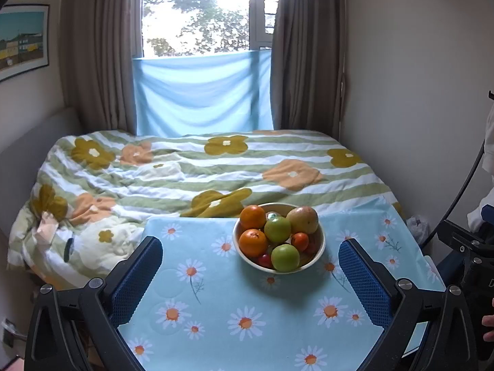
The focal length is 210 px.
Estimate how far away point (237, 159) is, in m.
1.118
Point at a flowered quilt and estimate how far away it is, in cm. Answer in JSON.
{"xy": [198, 175], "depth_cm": 101.4}
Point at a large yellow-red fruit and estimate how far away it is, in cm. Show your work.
Position in the image: (302, 220)
Opposite edges: (290, 224), (318, 217)
Span in the image = √((318 - 290)² + (224 - 217)²) = 29 px
Actual span ≈ 6.1 cm
Depth = focal length · actual span / span in the image = 210 · 6.1 / 29 = 44.2 cm
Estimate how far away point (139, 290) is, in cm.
7.7
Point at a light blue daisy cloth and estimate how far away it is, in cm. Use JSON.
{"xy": [253, 311], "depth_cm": 31.6}
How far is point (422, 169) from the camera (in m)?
0.775
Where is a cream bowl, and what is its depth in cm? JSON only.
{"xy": [304, 264], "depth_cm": 38.7}
